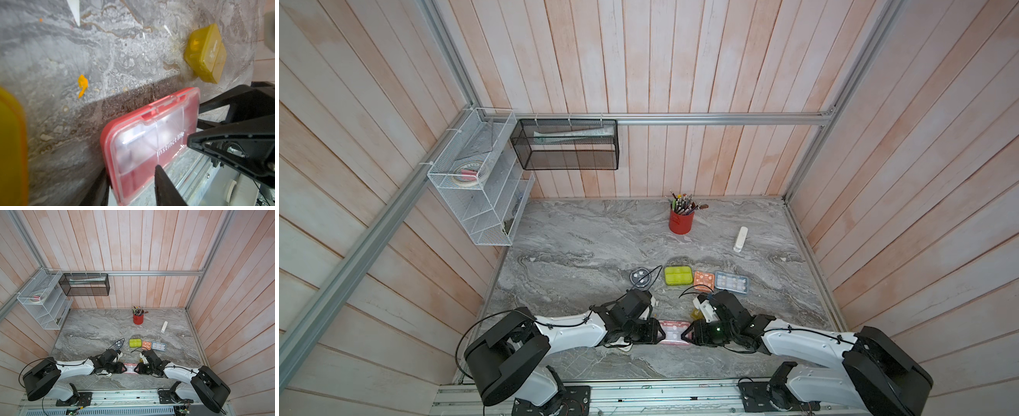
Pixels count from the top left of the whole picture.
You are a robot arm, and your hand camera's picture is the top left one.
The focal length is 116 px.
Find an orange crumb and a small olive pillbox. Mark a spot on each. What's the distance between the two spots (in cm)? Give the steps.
Orange crumb: pixel (82, 85), depth: about 7.3 cm
Small olive pillbox: pixel (205, 53), depth: about 11.8 cm
Gap in the image plane: about 11.3 cm
Depth gap = 11.8 - 7.3 = 4.5 cm
Distance = sqrt(gap in the image plane^2 + depth gap^2) = sqrt(11.3^2 + 4.5^2) = 12.2 cm
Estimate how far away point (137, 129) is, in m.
0.08
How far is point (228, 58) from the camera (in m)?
0.23
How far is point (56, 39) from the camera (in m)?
0.06
